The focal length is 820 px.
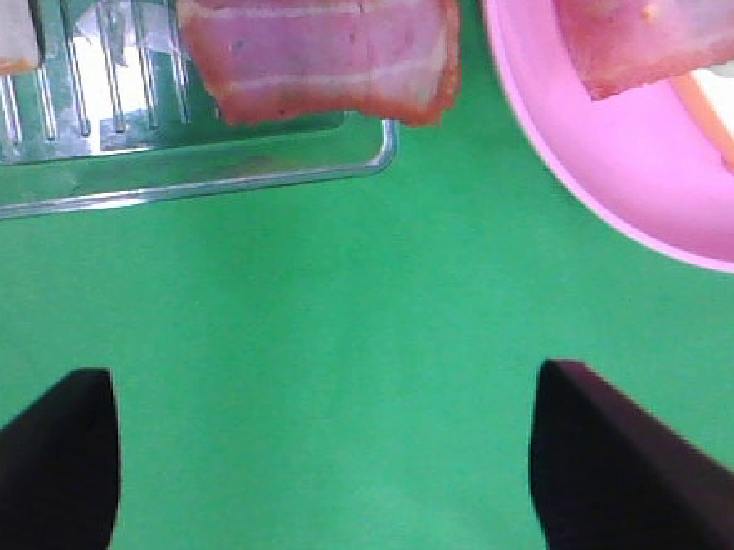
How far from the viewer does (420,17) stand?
0.19m

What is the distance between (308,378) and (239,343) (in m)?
0.03

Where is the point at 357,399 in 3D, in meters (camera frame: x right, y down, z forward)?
(-0.004, 0.045, 0.306)

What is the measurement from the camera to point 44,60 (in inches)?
9.90

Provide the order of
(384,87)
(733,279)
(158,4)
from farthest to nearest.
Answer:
(733,279)
(158,4)
(384,87)

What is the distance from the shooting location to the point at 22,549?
0.09m

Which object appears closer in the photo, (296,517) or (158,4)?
(158,4)

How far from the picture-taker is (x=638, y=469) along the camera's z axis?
9.1cm

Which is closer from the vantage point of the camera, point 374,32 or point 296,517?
point 374,32

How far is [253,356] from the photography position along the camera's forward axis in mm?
294

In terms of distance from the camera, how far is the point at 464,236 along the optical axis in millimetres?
293

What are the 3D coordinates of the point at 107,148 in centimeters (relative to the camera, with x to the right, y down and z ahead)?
(-8.5, -4.1, 26.3)

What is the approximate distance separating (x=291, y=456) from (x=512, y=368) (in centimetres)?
8.8

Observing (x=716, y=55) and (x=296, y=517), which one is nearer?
(x=716, y=55)

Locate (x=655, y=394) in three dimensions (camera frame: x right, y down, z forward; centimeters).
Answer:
(10.9, 4.5, 32.5)

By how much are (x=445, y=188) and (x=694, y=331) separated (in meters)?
0.11

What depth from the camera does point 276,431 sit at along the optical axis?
0.30 m

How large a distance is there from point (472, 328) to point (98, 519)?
20.7cm

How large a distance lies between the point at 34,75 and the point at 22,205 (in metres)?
0.06

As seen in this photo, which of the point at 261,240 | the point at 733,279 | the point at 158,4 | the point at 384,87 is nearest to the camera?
the point at 384,87

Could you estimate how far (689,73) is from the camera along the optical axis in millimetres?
266

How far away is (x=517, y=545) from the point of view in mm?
336

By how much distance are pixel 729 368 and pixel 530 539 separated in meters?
0.10
